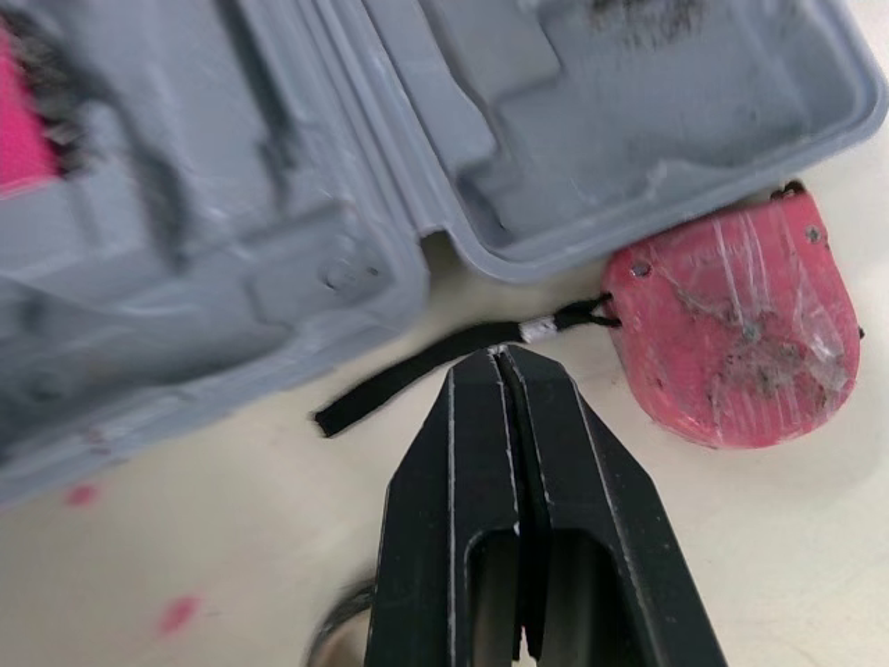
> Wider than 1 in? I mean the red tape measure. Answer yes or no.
yes
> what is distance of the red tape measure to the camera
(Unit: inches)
5.2
